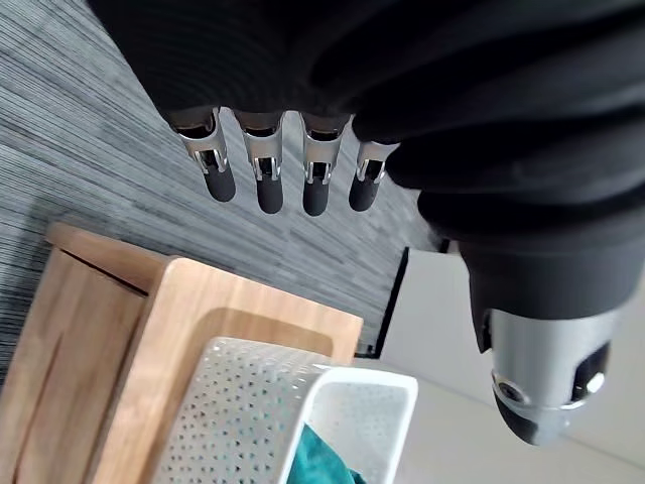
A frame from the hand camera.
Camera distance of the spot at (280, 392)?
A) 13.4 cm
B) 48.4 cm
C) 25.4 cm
C
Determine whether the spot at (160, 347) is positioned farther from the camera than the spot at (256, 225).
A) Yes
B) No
B
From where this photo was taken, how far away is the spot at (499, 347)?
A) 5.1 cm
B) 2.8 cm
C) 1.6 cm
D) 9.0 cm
D
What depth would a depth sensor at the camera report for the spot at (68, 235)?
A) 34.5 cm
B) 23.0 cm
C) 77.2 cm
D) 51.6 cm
D
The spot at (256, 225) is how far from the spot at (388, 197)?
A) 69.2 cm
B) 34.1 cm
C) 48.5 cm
A
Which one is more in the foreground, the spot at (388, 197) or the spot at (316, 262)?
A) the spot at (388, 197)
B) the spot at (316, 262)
B
